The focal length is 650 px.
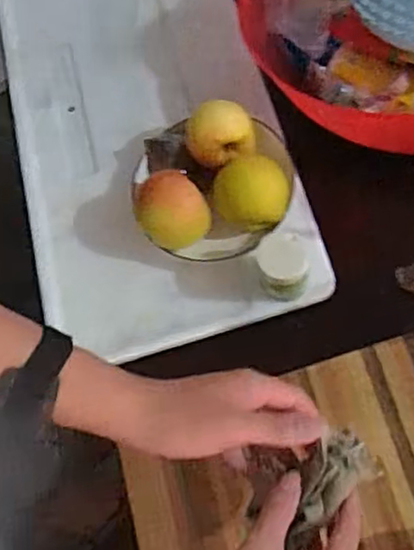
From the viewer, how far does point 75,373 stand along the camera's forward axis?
17.05 inches

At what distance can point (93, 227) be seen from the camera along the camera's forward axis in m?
0.72

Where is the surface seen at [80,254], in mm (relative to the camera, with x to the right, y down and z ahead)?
(-136, -24, 719)

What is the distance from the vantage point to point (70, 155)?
2.528 ft

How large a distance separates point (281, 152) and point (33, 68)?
14.13 inches

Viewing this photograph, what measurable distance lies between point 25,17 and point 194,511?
635 mm

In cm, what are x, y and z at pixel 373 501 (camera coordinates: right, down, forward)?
(15.4, 20.7, 60.6)

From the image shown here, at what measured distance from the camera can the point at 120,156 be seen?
0.76 m

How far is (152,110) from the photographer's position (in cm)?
77.8

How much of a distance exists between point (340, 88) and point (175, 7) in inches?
10.78

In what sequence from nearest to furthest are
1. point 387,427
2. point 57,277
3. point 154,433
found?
point 154,433, point 387,427, point 57,277

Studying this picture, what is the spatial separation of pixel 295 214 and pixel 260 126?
101mm

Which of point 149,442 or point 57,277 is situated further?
point 57,277

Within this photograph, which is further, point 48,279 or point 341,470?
point 48,279

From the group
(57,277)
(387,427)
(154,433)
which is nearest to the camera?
(154,433)

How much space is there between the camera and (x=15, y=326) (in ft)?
1.42

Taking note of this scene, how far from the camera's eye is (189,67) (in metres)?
0.78

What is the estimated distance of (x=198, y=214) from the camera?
0.62 meters

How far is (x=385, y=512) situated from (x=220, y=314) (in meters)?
0.24

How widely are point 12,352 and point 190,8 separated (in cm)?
56.0

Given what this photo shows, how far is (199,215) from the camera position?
2.041 ft

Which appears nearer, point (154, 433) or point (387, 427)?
point (154, 433)

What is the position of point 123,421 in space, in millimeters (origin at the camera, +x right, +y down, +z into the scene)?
(-53, 94, 441)
